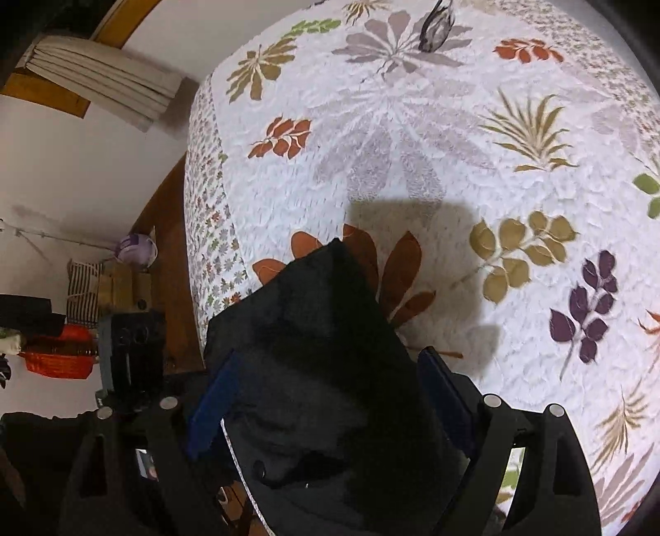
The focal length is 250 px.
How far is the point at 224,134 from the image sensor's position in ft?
0.936

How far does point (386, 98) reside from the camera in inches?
7.45

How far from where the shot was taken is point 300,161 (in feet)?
0.718

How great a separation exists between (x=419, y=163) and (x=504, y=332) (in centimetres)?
14.0

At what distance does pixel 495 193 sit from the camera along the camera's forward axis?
0.489 ft

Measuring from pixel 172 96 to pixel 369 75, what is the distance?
881 mm

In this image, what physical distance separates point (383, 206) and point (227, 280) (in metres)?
0.169

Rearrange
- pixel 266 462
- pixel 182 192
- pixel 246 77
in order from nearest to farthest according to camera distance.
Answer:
pixel 266 462 → pixel 246 77 → pixel 182 192

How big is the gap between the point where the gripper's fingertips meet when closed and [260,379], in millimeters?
92

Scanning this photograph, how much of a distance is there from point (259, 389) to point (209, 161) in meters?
0.296

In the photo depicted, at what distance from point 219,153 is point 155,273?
4.775 feet

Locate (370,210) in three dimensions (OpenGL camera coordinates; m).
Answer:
(0.031, 0.054, -0.189)

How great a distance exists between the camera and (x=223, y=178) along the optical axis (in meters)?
0.270

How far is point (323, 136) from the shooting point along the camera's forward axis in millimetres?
211

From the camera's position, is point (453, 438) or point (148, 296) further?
point (148, 296)

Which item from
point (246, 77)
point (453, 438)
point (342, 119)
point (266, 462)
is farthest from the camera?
point (246, 77)

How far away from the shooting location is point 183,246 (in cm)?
121.3

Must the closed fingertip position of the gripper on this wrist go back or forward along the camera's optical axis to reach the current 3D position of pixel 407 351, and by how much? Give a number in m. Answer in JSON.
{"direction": "forward", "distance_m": 0.040}

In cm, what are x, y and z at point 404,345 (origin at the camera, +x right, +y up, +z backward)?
(5.3, -4.6, -17.0)

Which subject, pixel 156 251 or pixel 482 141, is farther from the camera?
pixel 156 251

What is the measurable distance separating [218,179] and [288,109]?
12.0cm

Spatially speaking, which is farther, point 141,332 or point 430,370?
point 141,332

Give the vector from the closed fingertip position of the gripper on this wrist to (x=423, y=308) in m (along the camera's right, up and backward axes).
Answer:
(0.064, 0.017, -0.038)

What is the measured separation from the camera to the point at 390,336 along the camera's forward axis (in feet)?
0.515

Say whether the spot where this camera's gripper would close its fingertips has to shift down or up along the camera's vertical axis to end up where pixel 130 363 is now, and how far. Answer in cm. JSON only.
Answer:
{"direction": "down", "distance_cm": 4.5}

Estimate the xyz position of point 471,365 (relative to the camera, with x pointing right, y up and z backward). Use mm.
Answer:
(97, -59, -148)

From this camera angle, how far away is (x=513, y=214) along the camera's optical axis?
143 millimetres
